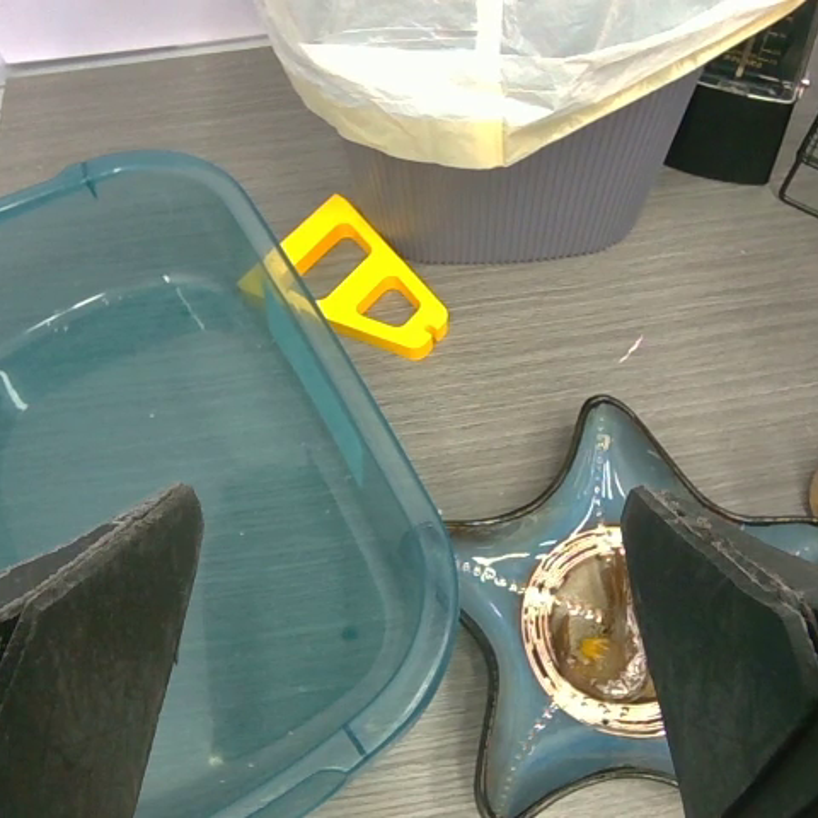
The straight-line distance between the gripper tips and the translucent teal tub at pixel x=140, y=443 is 340 mm.
The straight-line distance between the gripper tips and the ribbed grey bin at pixel x=513, y=188 is 314 mm.
The straight-line distance between the gripper tips and the glazed star-shaped dish at pixel x=600, y=452 is 262 mm.
